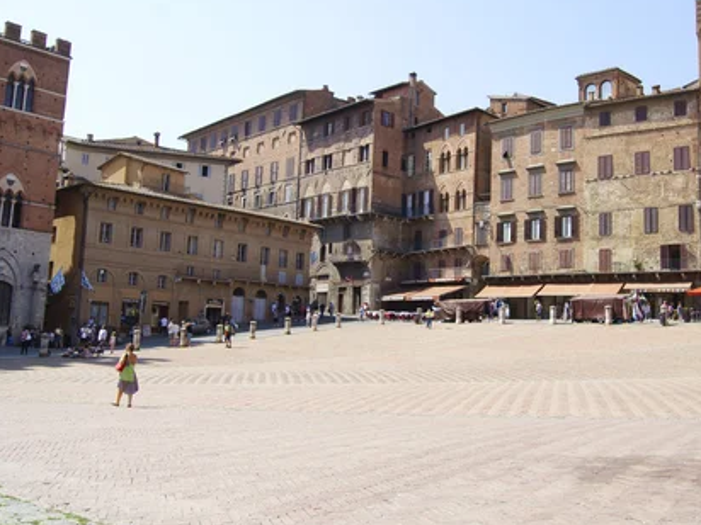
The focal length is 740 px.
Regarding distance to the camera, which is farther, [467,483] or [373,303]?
[373,303]

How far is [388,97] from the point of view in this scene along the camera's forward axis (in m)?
65.1

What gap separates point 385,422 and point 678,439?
5203mm

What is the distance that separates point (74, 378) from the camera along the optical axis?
2510cm

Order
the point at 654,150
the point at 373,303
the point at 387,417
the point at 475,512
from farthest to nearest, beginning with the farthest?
the point at 373,303 > the point at 654,150 > the point at 387,417 > the point at 475,512

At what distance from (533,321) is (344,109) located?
93.2 ft

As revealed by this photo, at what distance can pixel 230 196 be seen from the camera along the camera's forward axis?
76538 mm

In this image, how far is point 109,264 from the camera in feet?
153

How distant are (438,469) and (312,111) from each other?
62.7 m

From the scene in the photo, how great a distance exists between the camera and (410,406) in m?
16.1

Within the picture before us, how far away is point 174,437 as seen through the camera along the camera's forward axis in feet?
40.4

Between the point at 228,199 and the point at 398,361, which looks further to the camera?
the point at 228,199

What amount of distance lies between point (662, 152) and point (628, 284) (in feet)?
30.1

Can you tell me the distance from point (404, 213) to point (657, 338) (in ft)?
112

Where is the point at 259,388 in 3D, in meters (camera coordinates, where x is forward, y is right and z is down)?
(20.85, -2.48, 3.45)

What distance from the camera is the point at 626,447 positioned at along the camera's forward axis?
10214 mm

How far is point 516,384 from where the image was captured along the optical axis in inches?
785

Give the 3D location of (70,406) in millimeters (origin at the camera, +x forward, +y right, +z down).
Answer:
(17369, -6255, 3233)

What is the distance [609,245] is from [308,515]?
46194 mm

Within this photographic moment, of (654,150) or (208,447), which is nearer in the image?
(208,447)

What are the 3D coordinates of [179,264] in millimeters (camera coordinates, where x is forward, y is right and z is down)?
(50103, -11227, 83)

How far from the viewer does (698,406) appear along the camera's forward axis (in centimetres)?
1450

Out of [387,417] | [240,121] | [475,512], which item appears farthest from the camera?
[240,121]
